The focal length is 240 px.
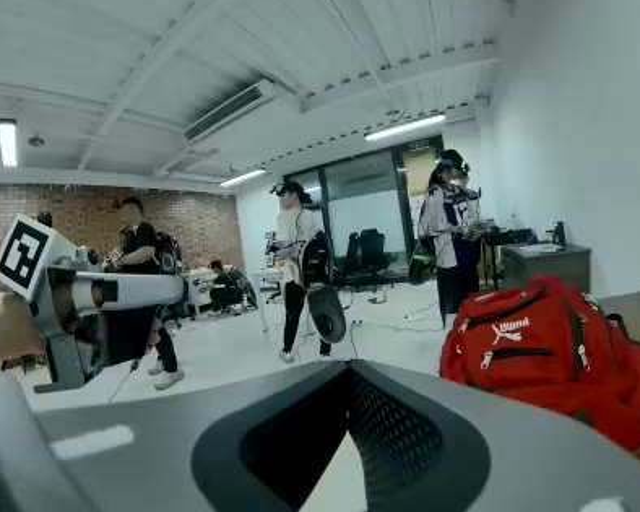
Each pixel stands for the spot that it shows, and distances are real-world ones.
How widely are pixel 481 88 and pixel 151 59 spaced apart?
12.528ft

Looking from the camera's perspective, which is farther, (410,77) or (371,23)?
(410,77)

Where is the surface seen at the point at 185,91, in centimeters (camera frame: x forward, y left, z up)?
(229.7, 153.8, 179.2)

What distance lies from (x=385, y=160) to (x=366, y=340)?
329.2 centimetres

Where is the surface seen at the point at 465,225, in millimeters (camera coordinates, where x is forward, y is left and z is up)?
(1676, -1108, 234)

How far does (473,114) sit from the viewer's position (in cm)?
305.1

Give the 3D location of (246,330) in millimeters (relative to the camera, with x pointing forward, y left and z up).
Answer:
(3197, 991, -990)

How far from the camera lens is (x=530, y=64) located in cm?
119.7

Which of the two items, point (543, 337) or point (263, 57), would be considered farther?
point (263, 57)

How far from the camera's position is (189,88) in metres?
2.254

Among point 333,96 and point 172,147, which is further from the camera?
point 172,147

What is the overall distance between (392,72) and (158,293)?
10.013ft

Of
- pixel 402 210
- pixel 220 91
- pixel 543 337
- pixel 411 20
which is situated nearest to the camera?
pixel 543 337

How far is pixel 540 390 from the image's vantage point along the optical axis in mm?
275

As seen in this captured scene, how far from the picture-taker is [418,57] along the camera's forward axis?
2066 millimetres

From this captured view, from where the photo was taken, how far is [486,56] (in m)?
1.721

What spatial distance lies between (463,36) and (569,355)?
2.882 m

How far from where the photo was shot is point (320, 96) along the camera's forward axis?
2688 mm

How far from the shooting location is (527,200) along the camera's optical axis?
6.619ft

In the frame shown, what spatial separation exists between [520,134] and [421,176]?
2120 millimetres

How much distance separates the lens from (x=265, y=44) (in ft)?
5.971

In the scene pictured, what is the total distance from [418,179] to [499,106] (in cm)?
186.6

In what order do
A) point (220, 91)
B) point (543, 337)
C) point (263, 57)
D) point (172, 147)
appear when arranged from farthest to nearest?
1. point (172, 147)
2. point (220, 91)
3. point (263, 57)
4. point (543, 337)
